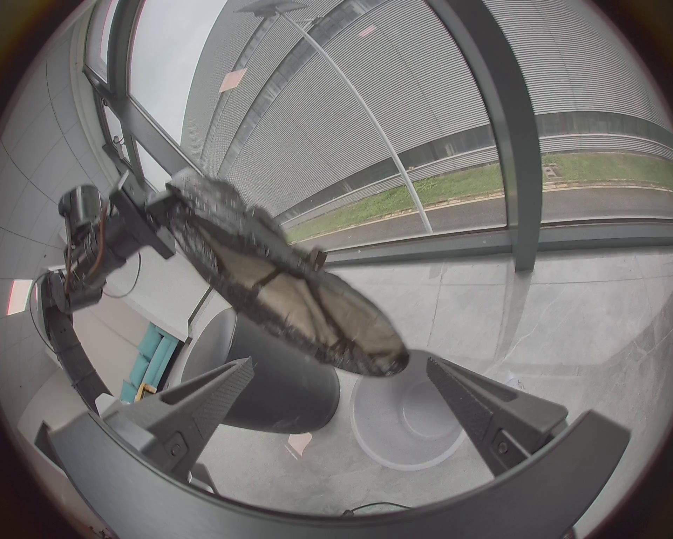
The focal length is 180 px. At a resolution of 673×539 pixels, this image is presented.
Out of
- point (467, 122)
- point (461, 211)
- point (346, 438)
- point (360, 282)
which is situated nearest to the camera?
point (467, 122)

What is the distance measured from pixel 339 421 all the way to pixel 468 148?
97.0 cm

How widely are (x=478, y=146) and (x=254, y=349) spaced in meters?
0.830

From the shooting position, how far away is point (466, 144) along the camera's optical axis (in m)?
0.402

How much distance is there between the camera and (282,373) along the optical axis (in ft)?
1.356

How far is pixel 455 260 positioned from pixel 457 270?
0.164ft

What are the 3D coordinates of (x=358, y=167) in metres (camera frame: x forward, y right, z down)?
(0.626, 0.084, -0.384)

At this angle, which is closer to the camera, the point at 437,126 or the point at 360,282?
the point at 437,126

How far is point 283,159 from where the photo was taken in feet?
2.424

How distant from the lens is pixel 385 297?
74.2 cm

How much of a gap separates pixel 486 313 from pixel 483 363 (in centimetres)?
15.2

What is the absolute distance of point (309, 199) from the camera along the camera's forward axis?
0.890 meters

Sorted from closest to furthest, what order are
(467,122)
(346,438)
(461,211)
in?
1. (467,122)
2. (346,438)
3. (461,211)

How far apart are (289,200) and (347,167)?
17.13 inches

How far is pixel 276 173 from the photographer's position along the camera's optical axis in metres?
0.831

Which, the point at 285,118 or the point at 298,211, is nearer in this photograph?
the point at 285,118

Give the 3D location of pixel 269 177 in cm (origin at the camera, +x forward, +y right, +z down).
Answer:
(87.9, -36.1, -49.3)

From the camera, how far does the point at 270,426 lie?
15.31 inches

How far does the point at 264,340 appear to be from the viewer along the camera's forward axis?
1.401ft

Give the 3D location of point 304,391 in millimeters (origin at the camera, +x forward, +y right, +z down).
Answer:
(447, -89, 338)

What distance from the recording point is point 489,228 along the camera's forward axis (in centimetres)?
54.8

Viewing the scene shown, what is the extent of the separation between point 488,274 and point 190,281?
4.159 metres

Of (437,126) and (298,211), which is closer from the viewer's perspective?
(437,126)
